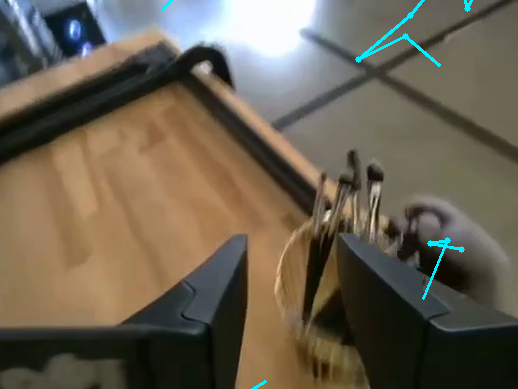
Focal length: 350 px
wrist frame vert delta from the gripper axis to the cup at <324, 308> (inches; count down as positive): 2.4
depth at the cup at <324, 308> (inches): 7.0
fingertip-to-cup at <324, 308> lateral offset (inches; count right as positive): 0.7
